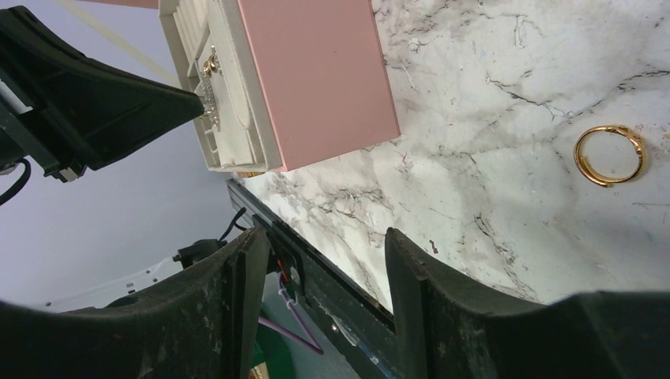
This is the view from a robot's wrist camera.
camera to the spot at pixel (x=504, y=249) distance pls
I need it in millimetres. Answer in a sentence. The estimated depth of the spot at pixel (x=504, y=249) from the camera is 172 millimetres.
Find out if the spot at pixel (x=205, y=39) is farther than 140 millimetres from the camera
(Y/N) Y
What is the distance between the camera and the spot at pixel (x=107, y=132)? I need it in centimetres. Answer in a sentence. From the viewpoint of this photo, the spot at pixel (x=107, y=132) is 23.8 centimetres away.
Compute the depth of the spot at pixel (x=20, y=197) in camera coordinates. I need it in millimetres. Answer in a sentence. The estimated depth of the spot at pixel (x=20, y=197) from the camera is 603 millimetres.
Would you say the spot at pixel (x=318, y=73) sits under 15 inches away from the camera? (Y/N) Y
